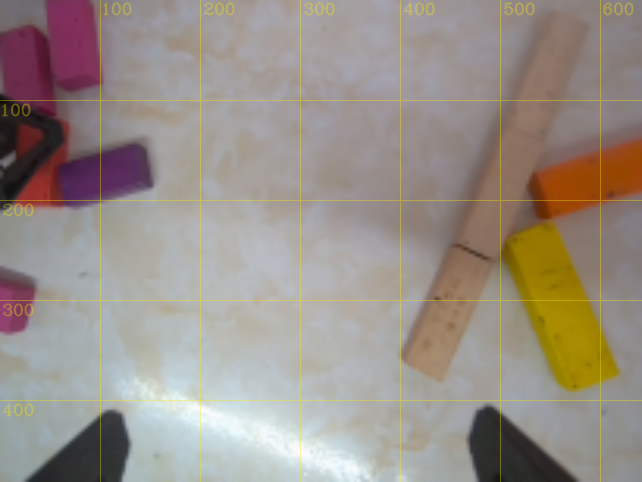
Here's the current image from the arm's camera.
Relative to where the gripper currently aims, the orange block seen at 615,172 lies 19 centimeters right and 2 centimeters up.
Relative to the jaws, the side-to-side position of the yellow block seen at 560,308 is 16 centimeters right.
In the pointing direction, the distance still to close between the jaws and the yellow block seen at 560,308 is 11 centimeters.
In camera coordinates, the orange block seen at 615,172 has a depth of 21 centimeters.
